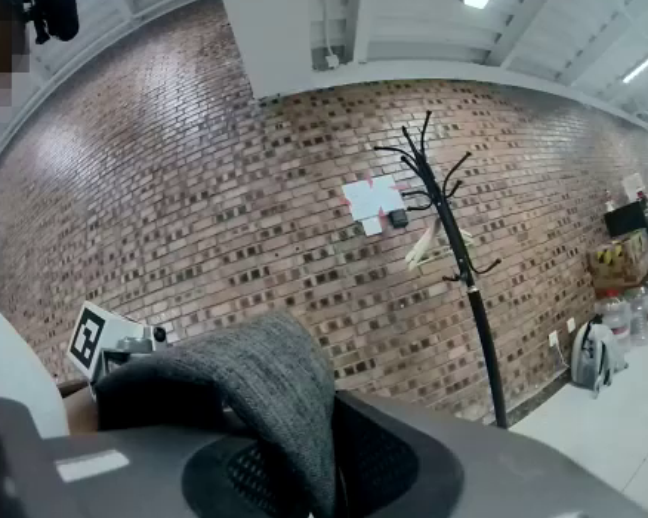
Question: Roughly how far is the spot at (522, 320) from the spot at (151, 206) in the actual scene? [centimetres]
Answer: 239.2

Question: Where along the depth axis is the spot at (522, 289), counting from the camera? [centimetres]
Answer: 108.0

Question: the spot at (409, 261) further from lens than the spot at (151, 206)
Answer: no

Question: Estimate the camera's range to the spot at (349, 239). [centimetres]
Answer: 115.0

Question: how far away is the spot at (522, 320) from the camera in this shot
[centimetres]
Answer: 104.3

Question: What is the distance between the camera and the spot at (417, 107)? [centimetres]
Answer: 133.7

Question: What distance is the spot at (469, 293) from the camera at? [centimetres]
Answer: 77.2

